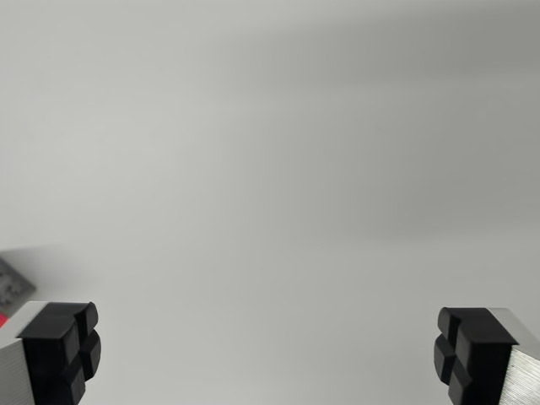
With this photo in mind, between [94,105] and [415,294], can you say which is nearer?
[94,105]

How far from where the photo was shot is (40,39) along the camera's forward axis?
369mm

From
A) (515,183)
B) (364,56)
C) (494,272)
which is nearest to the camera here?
(364,56)

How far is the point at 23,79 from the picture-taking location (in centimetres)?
38.0

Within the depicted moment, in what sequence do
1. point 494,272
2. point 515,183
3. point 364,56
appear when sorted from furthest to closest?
point 494,272 > point 515,183 > point 364,56

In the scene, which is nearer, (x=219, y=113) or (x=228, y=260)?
(x=219, y=113)

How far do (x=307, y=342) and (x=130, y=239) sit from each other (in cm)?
21.3

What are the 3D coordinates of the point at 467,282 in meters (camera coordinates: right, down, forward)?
(0.194, 0.080, 0.437)

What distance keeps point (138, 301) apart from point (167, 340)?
0.053m

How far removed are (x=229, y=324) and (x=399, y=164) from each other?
238 millimetres

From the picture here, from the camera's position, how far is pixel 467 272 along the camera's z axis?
0.434m

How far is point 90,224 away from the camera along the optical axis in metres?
0.418

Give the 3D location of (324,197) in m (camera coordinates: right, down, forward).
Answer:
(0.046, -0.007, 0.411)

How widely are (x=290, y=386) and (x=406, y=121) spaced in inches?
12.06

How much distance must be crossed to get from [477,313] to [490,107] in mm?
338

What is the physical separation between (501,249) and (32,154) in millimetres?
459

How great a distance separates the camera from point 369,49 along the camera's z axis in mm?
372

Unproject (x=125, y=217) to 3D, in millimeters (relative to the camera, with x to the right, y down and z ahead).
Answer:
(-147, 13, 416)

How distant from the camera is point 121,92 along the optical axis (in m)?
0.382

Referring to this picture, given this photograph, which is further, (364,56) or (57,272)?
(57,272)

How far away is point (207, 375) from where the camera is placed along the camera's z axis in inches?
18.46

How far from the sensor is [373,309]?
44.6cm

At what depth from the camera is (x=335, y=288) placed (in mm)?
439
